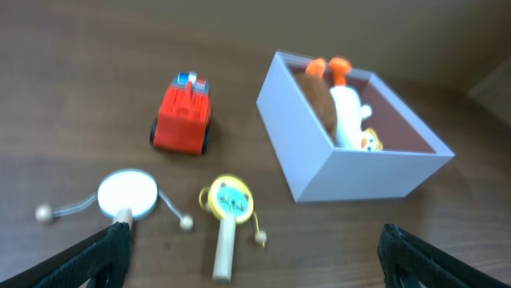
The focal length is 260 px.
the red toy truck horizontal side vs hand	Left.
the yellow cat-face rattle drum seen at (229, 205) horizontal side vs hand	Left.
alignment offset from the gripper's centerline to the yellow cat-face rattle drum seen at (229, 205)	1 inch to the left, 4 inches down.
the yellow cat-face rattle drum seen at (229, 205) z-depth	10 inches.
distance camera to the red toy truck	10 inches.
